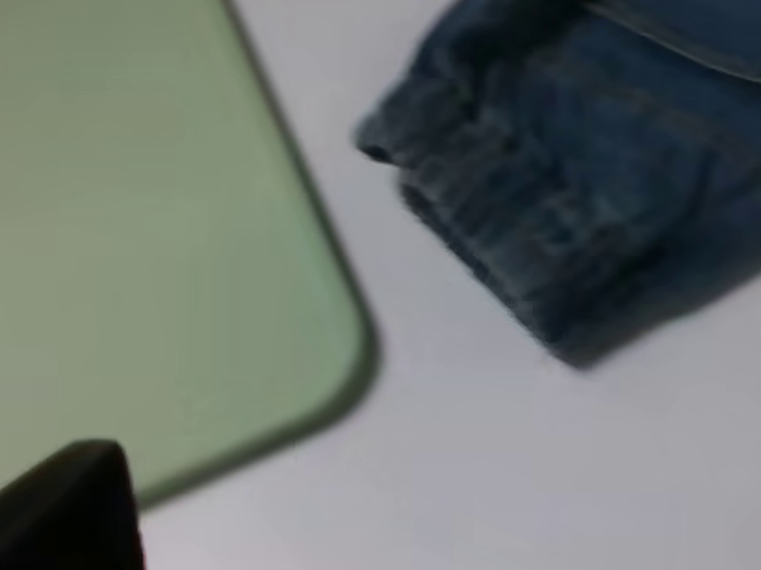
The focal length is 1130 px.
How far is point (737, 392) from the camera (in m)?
0.434
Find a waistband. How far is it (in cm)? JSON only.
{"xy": [496, 199], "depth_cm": 44.3}
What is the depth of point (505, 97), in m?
0.470
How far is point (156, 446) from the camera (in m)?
0.435
